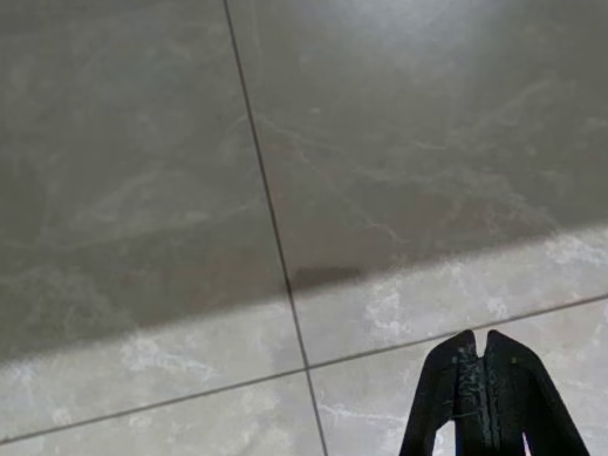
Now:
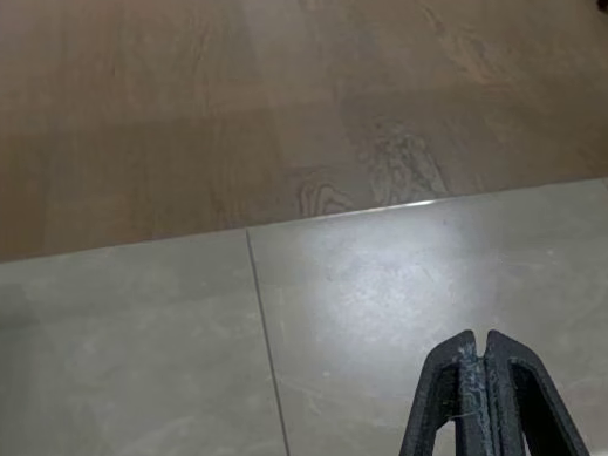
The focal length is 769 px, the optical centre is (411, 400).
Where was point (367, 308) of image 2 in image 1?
[364, 14]
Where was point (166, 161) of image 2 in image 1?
out of view
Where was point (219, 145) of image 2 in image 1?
out of view
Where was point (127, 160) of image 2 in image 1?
out of view
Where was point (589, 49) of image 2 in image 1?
out of view
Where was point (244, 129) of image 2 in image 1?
out of view
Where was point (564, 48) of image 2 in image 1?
out of view
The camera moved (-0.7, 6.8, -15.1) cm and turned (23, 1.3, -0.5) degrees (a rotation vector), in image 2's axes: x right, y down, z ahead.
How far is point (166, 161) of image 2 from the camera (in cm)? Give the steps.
Same point in image 1: out of view, so can't triangulate
Depth ≈ 133.8 cm
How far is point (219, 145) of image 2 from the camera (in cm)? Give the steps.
Same point in image 1: out of view, so can't triangulate
Depth ≈ 137.6 cm
